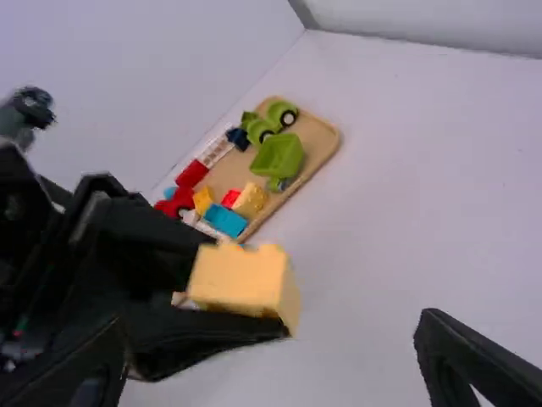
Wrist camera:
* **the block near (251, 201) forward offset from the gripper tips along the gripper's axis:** 359 millimeters
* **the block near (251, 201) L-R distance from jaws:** left: 32 millimeters
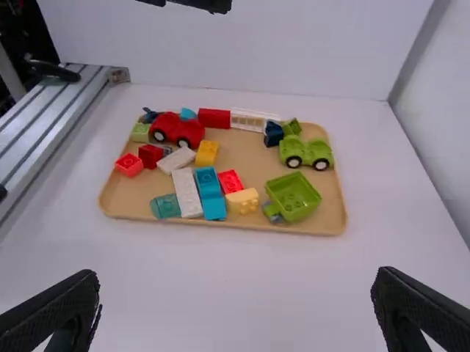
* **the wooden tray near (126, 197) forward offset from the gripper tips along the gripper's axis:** 324 millimeters
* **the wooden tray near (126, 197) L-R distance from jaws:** left: 174 millimeters
